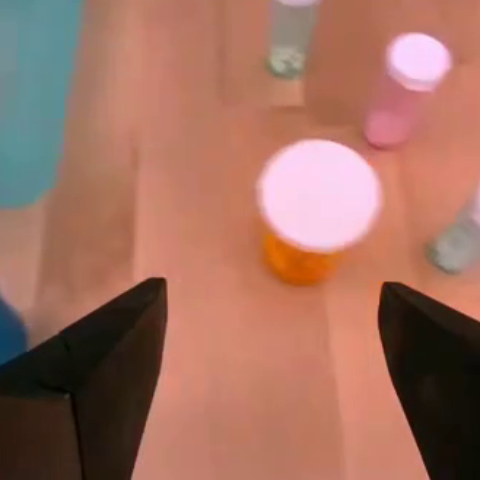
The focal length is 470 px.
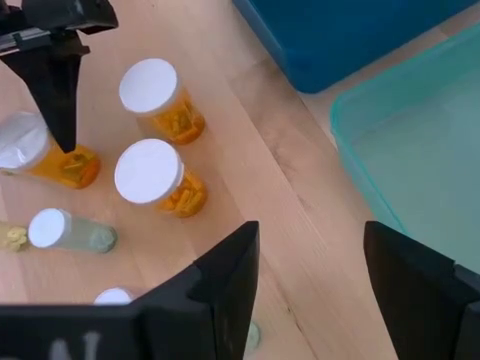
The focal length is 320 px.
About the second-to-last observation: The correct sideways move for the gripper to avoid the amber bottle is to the left.
